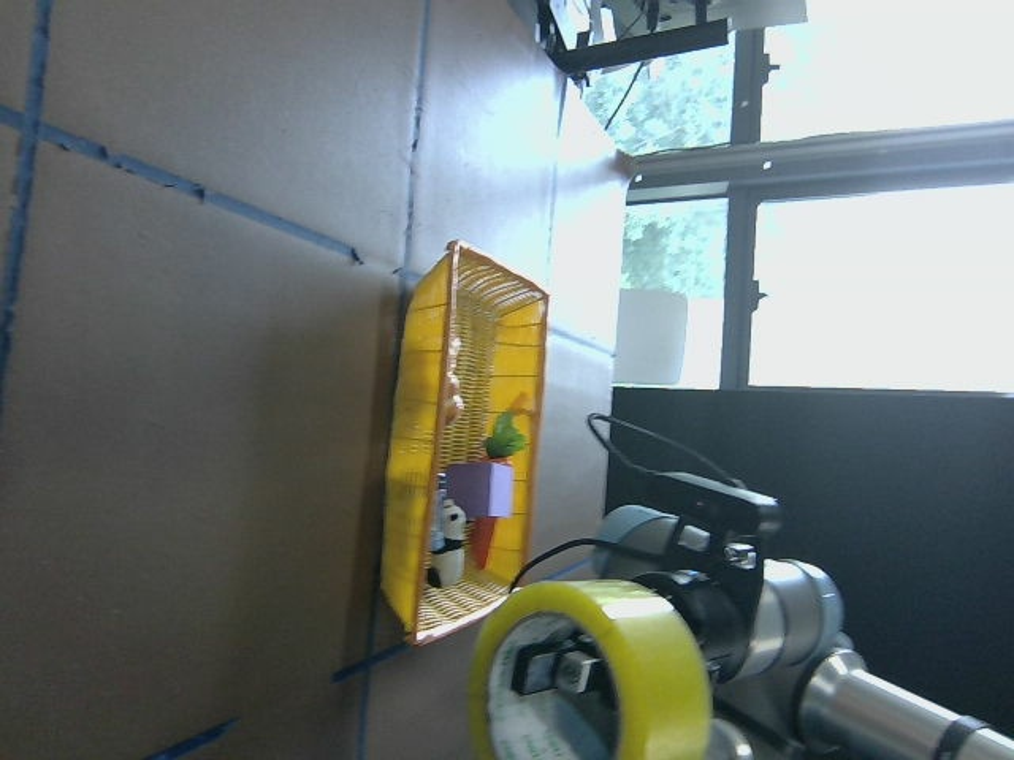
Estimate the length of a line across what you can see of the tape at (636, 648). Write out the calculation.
Physical span ~ 12.7 cm
Opposite edges: (471, 669), (704, 669)
Span in pixels = 704 - 471 = 233 px
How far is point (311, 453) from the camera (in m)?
0.641
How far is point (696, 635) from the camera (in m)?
0.440
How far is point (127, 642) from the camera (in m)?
0.480
